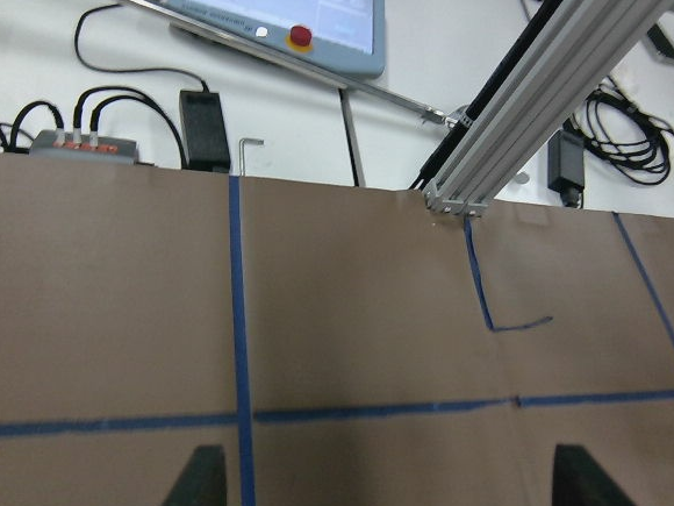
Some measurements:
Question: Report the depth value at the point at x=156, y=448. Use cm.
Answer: 38.5 cm

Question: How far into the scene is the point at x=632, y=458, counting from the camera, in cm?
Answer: 50.3 cm

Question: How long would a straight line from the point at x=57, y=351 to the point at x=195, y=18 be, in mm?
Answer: 437 mm

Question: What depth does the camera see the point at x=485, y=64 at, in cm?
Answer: 89.9 cm

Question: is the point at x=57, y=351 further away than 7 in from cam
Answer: yes

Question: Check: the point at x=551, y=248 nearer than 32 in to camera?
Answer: yes

